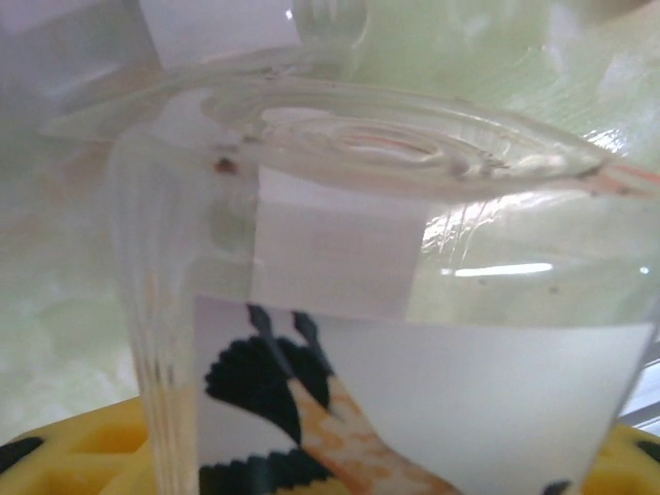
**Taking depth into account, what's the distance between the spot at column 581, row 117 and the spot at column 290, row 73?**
roughly 0.09 m

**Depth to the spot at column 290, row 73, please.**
roughly 0.12 m

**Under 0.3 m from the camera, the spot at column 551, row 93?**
yes

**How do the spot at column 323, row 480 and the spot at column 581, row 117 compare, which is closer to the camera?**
the spot at column 323, row 480

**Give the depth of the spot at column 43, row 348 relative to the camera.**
roughly 0.15 m

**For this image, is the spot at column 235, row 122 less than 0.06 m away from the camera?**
no

